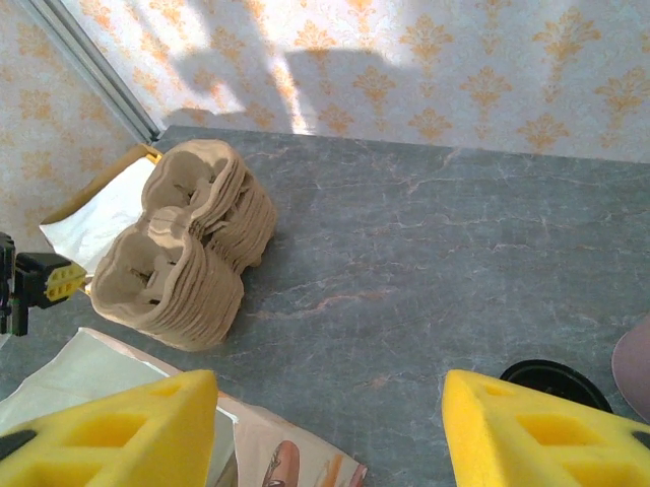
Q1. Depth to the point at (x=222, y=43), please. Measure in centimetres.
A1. That's 56.6 centimetres.

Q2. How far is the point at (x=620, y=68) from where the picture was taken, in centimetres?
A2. I'd estimate 40.3 centimetres.

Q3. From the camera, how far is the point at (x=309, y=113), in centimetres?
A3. 61.8 centimetres from the camera.

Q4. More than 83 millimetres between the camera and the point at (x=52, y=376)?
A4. yes

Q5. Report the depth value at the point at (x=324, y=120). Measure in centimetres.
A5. I'd say 61.8 centimetres.

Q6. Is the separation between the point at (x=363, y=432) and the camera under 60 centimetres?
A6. yes

